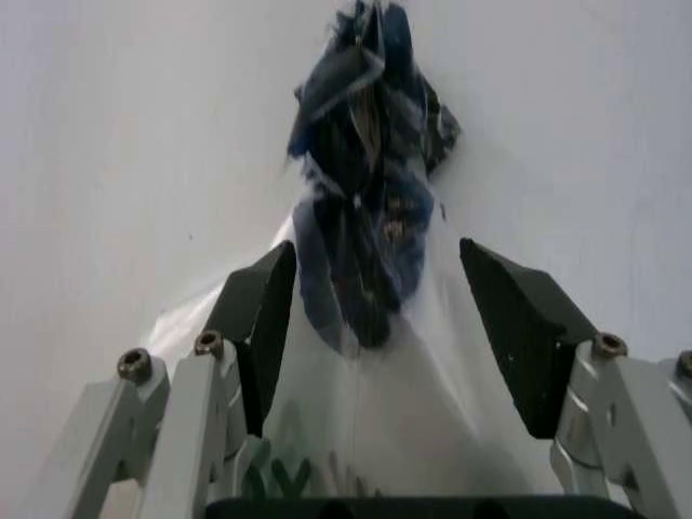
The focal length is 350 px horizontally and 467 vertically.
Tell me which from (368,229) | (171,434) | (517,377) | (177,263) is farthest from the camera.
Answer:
(177,263)

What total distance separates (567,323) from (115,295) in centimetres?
28.6

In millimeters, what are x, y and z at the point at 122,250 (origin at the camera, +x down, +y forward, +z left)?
(-7, 258, 162)

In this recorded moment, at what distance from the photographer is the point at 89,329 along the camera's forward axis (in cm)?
27.0

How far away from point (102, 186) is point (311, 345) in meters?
0.208

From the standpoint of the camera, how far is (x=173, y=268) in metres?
0.240

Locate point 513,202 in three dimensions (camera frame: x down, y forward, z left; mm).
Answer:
(-21, 166, -83)

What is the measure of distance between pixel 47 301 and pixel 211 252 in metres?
0.175

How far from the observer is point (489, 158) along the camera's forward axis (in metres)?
0.170

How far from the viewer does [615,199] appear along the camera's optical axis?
0.151m

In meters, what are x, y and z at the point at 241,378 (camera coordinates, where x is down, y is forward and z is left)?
(0.021, 0.084, 0.024)

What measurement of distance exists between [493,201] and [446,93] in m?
0.048

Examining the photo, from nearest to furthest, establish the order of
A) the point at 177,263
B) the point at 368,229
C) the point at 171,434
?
the point at 171,434, the point at 368,229, the point at 177,263

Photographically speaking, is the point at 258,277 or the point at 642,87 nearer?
the point at 258,277

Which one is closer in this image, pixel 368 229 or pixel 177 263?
pixel 368 229

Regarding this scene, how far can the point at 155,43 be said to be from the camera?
0.250 m

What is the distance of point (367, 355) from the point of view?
0.153 m

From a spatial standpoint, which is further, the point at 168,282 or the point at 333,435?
the point at 168,282

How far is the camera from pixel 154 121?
9.81 inches

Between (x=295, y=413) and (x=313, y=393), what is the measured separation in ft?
0.040

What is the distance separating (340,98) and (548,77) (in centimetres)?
10.6

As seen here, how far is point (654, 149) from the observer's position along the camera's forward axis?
0.479ft

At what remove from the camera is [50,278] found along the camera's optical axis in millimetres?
289
